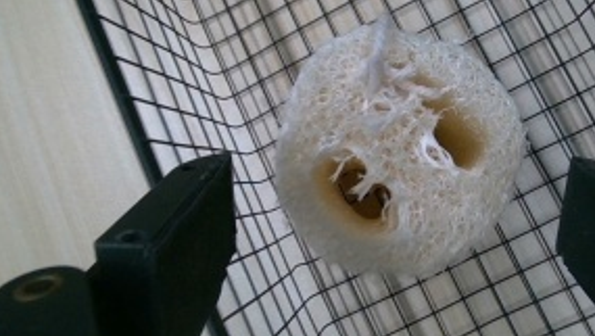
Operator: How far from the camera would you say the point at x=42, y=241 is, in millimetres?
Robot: 229
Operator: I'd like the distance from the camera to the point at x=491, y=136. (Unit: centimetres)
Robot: 10.1
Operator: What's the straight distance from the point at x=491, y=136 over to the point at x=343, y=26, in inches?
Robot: 4.3
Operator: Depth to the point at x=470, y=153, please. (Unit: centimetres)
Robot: 10.5
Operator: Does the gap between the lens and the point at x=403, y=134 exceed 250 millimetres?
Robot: no
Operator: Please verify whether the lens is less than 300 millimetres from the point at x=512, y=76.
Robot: yes
